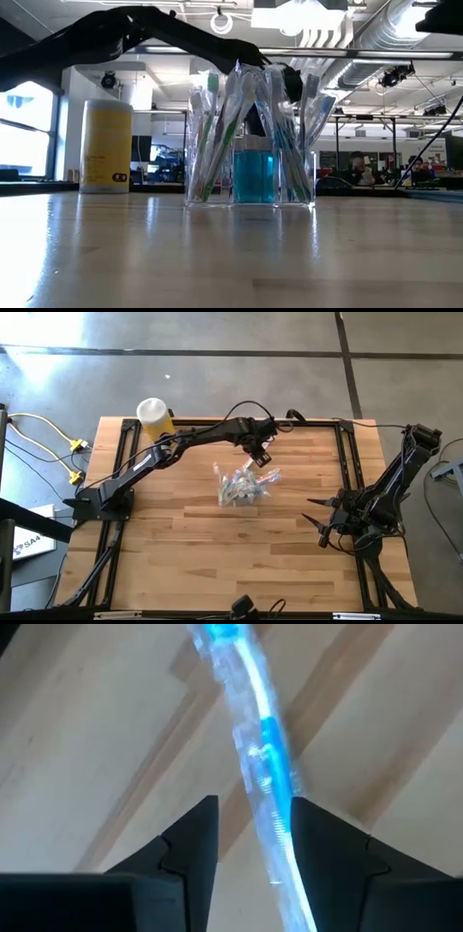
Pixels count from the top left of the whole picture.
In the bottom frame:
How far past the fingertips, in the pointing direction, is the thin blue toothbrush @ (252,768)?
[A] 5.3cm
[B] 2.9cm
[B]
